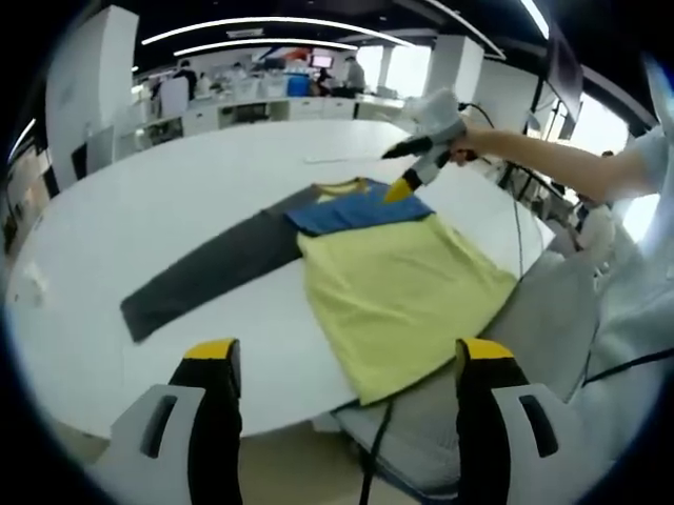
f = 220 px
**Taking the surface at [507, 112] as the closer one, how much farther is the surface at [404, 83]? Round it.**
135 cm

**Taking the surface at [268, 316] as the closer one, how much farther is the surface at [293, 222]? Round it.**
13 cm

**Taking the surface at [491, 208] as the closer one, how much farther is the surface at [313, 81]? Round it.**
143 cm

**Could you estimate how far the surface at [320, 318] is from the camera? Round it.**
27 cm

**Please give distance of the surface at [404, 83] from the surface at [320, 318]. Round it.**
604 cm

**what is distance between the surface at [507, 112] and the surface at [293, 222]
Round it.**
502 cm

